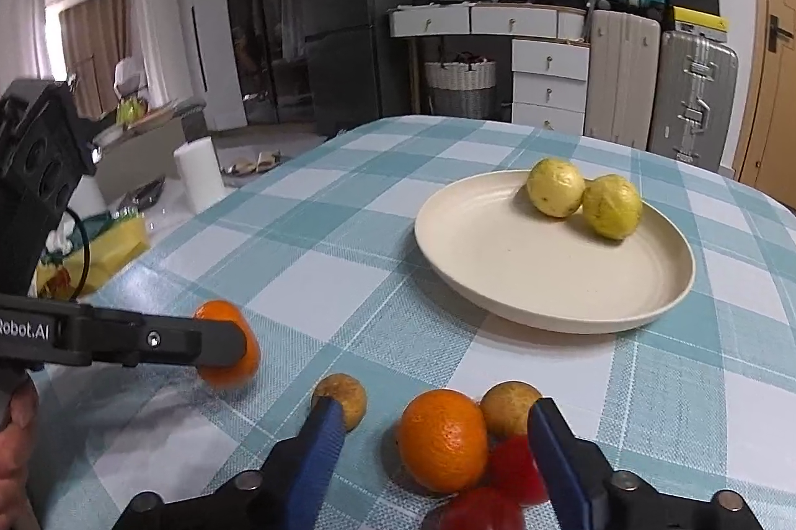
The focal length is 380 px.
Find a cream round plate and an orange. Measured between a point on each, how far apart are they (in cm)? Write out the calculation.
Cream round plate: pixel (533, 269), depth ≈ 24.8 cm
Orange: pixel (443, 445), depth ≈ 12.5 cm
Gap in the image plane ≈ 9.7 cm
Depth gap = 24.8 − 12.5 = 12.3 cm
Distance = √(gap in the image plane² + depth gap²) = √(9.7² + 12.3²) = 15.7 cm
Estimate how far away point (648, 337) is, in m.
0.20
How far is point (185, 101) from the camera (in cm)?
128.4
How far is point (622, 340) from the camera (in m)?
0.20
